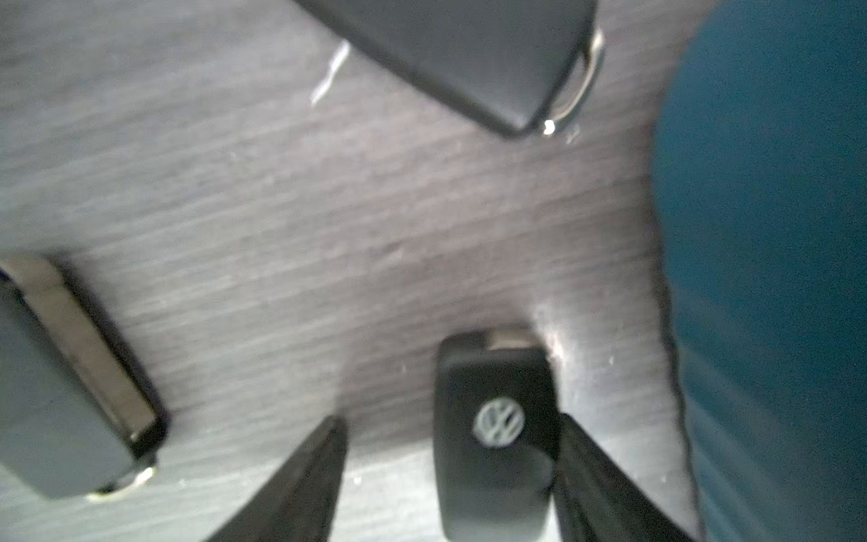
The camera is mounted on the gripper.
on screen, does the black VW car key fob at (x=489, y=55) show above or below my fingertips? above
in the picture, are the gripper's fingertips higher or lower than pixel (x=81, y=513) higher
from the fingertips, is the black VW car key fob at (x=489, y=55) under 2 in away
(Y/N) N
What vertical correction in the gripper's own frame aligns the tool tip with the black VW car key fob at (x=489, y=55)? up by 3.7 in
